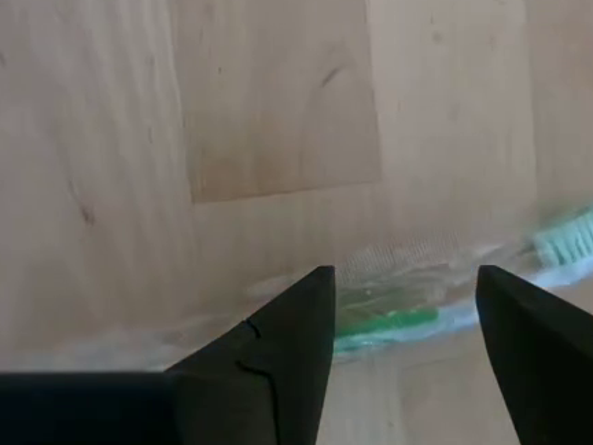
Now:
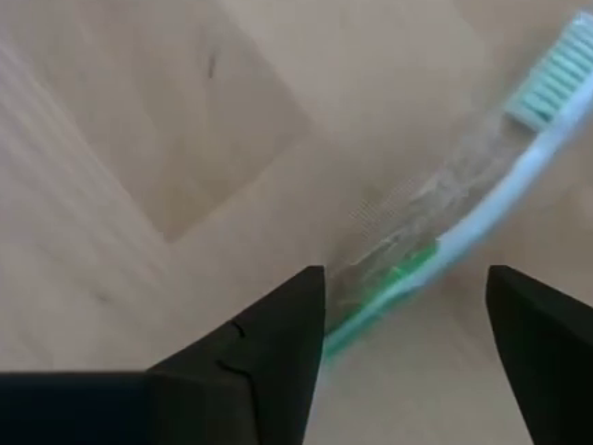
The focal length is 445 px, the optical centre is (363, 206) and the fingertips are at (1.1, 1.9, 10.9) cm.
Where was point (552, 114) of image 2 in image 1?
[567, 261]
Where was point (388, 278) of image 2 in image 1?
[386, 320]
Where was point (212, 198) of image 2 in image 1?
[257, 183]
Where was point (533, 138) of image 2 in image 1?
[542, 269]
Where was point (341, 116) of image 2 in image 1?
[411, 170]
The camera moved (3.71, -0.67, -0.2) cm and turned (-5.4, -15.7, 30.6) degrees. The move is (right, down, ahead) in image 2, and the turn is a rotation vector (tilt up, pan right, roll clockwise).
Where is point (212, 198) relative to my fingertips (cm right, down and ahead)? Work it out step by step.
In image 1: (257, 183)
Lens distortion: small
Corrected for the turn = (257, 183) rotated by (5.4, 15.7, -30.6) degrees = (367, 168)
Disparity in x = 367 − 212 = 155 px
Pixels from centre = 367 − 363 = 4 px
Depth = (focal length × move right − pixels from centre × move ahead) / disparity = (445 × 3.71 − 4 × (-0.2)) / 155 = (1650.95 − (-0.8)) / 155 = 1651.75 / 155 = 10.7 cm
Right of the camera = (x − centre x) × depth / focal length = (212 − 363) × 10.7 / 445 = -3.6 cm
Down from the camera = (y − centre y) × depth / focal length = (198 − 206) × 10.7 / 445 = -0.2 cm
Offset = (right, down, depth) − fingertips = (-3.6, -0.2, 10.7) − (1.1, 1.9, 10.9) = (-4.7, -2.1, -0.2) cm
Is that point where the fingertips would close? no
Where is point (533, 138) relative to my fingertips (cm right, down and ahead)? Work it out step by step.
In image 1: (542, 269)
Lens distortion: small
Corrected for the turn = (542, 269) rotated by (5.4, 15.7, -30.6) degrees = (698, 83)
Disparity in x = 698 − 533 = 165 px
Pixels from centre = 698 − 363 = 335 px
Depth = (focal length × move right − pixels from centre × move ahead) / disparity = (445 × 3.71 − 335 × (-0.2)) / 165 = (1650.95 − (-67)) / 165 = 1717.95 / 165 = 10.4 cm
Right of the camera = (x − centre x) × depth / focal length = (533 − 363) × 10.4 / 445 = 4.0 cm
Down from the camera = (y − centre y) × depth / focal length = (138 − 206) × 10.4 / 445 = -1.6 cm
Offset = (right, down, depth) − fingertips = (4.0, -1.6, 10.4) − (1.1, 1.9, 10.9) = (2.9, -3.5, -0.5) cm
Is that point where the fingertips would close? no
